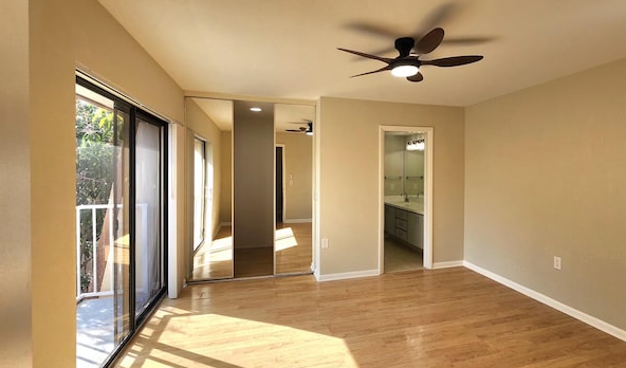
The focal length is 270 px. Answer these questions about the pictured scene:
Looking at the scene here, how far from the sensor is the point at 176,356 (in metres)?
2.01

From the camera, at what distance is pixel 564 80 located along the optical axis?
264 cm

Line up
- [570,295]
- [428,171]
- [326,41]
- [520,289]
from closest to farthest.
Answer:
[326,41], [570,295], [520,289], [428,171]

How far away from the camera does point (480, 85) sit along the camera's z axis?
2.92 meters

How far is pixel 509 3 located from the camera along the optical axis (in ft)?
5.06

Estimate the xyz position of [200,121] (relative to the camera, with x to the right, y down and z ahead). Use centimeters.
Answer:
(-152, -85, 363)

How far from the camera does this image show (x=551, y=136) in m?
2.77

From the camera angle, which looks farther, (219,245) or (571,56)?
(219,245)

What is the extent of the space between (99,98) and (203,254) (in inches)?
101

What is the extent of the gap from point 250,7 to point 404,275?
3.44 m

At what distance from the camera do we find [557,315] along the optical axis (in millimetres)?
2574

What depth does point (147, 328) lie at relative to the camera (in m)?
2.38

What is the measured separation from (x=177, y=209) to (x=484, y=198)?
391cm

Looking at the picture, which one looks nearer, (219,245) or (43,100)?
(43,100)

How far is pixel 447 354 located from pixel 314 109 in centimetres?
296

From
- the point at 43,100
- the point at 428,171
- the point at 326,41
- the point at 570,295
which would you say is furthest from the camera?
the point at 428,171

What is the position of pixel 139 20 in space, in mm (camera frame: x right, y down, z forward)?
(-1124, -1058, 1740)

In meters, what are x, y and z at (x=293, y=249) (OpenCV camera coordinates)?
(-0.33, 1.12, 4.58)

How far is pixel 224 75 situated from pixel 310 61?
931 millimetres

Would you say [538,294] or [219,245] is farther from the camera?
[219,245]

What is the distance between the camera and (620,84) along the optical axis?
2.23 metres

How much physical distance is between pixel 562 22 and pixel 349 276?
3127 millimetres

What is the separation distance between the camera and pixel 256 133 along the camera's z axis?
177 inches
